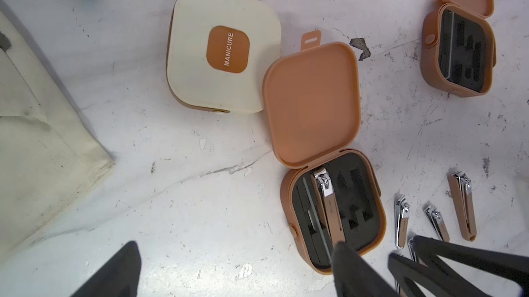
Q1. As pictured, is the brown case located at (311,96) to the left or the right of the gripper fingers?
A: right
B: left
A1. A: right

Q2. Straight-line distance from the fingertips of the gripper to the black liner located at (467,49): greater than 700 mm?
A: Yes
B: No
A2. B: No

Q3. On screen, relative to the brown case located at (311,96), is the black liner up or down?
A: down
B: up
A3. B: up

